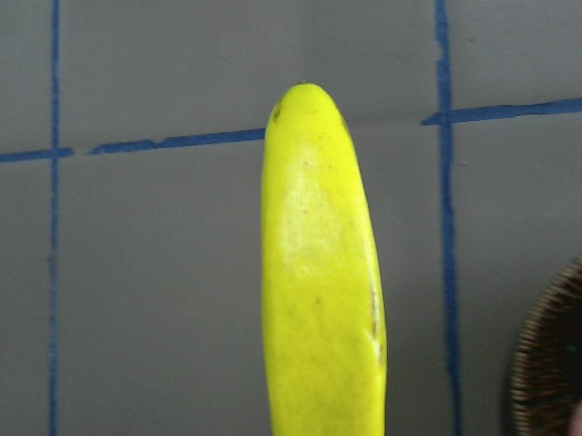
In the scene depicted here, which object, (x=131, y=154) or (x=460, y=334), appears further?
(x=131, y=154)

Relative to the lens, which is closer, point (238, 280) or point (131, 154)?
point (238, 280)

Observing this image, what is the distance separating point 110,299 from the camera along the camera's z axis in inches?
18.41

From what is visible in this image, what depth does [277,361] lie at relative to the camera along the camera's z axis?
12.5 centimetres

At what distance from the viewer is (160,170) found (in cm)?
45.5

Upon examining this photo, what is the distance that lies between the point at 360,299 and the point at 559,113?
0.299m

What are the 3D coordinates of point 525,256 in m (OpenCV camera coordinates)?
(0.172, 0.029, 0.344)

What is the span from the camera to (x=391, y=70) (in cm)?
38.4

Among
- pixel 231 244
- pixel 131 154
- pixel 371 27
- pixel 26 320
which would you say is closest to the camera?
pixel 371 27

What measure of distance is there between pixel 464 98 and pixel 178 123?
258 mm

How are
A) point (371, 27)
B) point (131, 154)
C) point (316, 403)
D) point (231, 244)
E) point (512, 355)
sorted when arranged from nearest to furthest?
point (316, 403) < point (512, 355) < point (371, 27) < point (231, 244) < point (131, 154)

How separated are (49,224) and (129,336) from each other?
0.155 meters

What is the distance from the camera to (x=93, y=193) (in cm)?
48.1

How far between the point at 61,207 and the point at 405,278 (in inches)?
14.26

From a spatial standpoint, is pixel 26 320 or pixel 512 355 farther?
pixel 26 320

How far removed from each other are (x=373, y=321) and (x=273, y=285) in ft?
0.094

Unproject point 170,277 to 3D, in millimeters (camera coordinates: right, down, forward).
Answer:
(-116, 57, 445)

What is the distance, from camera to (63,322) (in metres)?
0.486

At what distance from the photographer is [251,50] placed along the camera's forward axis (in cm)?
42.9

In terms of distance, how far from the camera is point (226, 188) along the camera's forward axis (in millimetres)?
430

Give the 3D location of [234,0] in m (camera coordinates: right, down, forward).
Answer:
(-0.052, -0.203, 0.437)

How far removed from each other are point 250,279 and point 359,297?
0.996 feet

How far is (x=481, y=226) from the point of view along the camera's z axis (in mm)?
355
